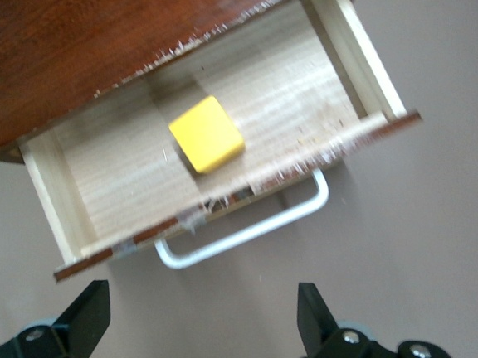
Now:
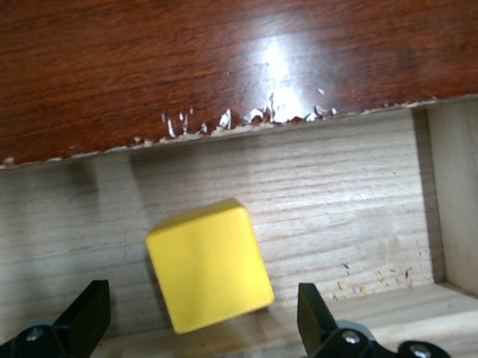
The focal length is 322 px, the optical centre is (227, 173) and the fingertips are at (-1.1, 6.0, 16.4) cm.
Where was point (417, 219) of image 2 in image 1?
[336, 87]
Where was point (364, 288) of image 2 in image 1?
[316, 140]
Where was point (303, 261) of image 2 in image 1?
[271, 134]
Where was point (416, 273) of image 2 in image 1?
[347, 120]
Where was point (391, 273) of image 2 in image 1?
[331, 126]
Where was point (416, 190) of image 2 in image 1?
[330, 69]
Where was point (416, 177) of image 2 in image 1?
[327, 62]
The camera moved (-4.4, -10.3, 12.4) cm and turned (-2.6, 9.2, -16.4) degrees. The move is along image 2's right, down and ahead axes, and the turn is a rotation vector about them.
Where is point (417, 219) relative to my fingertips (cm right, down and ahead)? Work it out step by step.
Same point in image 1: (336, 87)
Lens distortion: small
With the camera's turn undone = (336, 87) rotated by (2.6, -9.2, 16.4) degrees = (303, 102)
Shift in y = 102 − 219 = -117 px
Pixels from centre = 102 − 173 = -71 px
Depth = (focal length × move down − pixels from centre × move ahead) ÷ shift = (322 × (-10.3) − (-71) × 12.4) ÷ (-117) = (-3316.6 − (-880.4)) ÷ (-117) = -2436.2 ÷ (-117) = 20.8 cm
Right of the camera = (x − centre x) × depth ÷ focal length = (417 − 227) × 20.8 ÷ 322 = 12.3 cm
Down from the camera = (y − centre y) × depth ÷ focal length = (219 − 173) × 20.8 ÷ 322 = 3.0 cm
Offset = (right, down, depth) − fingertips = (12.3, 3.0, 20.8) − (-1.1, 6.0, 16.4) = (13.4, -3.0, 4.4) cm
Would the fingertips close on that exact spot? no
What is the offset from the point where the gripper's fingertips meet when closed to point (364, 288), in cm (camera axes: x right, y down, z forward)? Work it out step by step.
Same point in image 1: (316, 140)
Lens distortion: small
With the camera's turn undone = (316, 140) rotated by (2.6, -9.2, 16.4) degrees = (271, 145)
Shift in y = 145 − 288 = -143 px
Pixels from centre = 145 − 173 = -28 px
Depth = (focal length × move down − pixels from centre × move ahead) ÷ shift = (322 × (-10.3) − (-28) × 12.4) ÷ (-143) = (-3316.6 − (-347.2)) ÷ (-143) = -2969.4 ÷ (-143) = 20.8 cm
Right of the camera = (x − centre x) × depth ÷ focal length = (364 − 227) × 20.8 ÷ 322 = 8.8 cm
Down from the camera = (y − centre y) × depth ÷ focal length = (288 − 173) × 20.8 ÷ 322 = 7.4 cm
Offset = (right, down, depth) − fingertips = (8.8, 7.4, 20.8) − (-1.1, 6.0, 16.4) = (9.9, 1.4, 4.4) cm
Would the fingertips close on that exact spot? no
